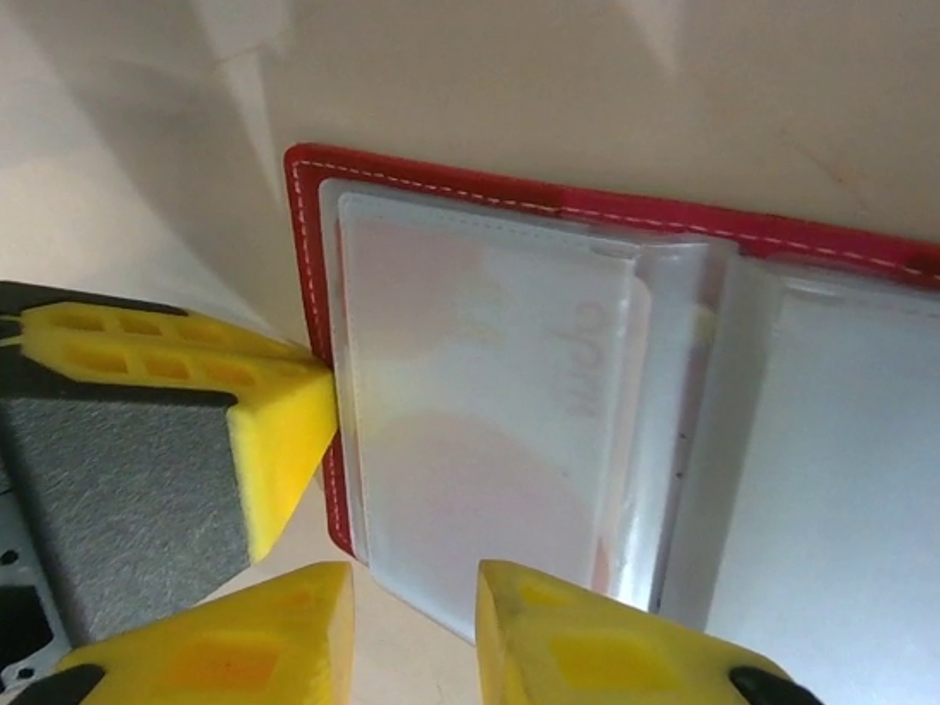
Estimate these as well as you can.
Q: lateral offset of the pale credit card at <530, 388> from the end effector's fingertips.
Answer: right: 0.7 inches
How far ahead of the fingertips is the pale credit card at <530, 388>, measured along the gripper's pointing direction?
Answer: ~1.1 inches
In the camera on the hand, the pale credit card at <530, 388> is how much up or down from the gripper center line?
Answer: up: 0.7 inches
